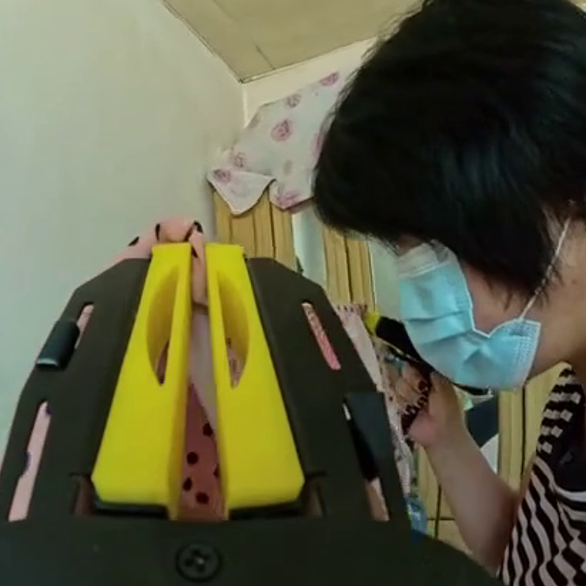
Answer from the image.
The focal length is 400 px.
<question>How far is the spot at pixel 295,39 from me, looking through this camera?</question>
<answer>Depth: 3.5 m.</answer>
<question>How far is the spot at pixel 110,217 from me, looking through this camera?</question>
<answer>Depth: 2.0 m.</answer>
<question>How far is the spot at pixel 238,19 from me, looking through this camera?</question>
<answer>Depth: 3.1 m.</answer>
<question>How far is the spot at pixel 29,247 from me, looking through this camera?</question>
<answer>Depth: 1.5 m.</answer>
